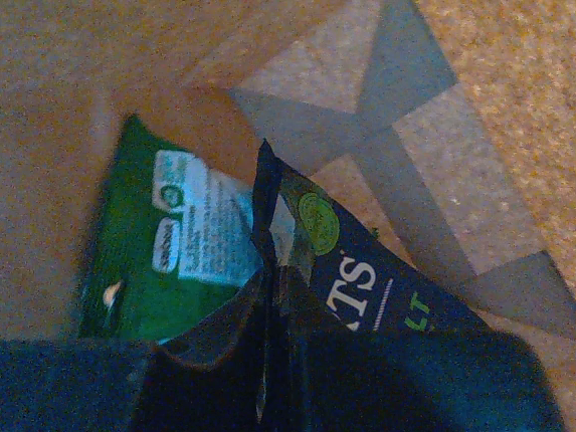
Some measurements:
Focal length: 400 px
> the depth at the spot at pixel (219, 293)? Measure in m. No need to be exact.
0.17 metres, roughly.
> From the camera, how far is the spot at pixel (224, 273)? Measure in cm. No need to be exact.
The camera is 17 centimetres from the spot at pixel (224, 273).
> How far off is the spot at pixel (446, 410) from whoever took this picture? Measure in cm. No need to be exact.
Estimated at 3 centimetres.
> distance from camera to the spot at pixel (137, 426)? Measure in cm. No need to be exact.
3 centimetres or so.
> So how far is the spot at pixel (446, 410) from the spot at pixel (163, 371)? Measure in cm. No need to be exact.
I get 3 centimetres.
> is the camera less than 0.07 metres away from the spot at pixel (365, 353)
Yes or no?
yes
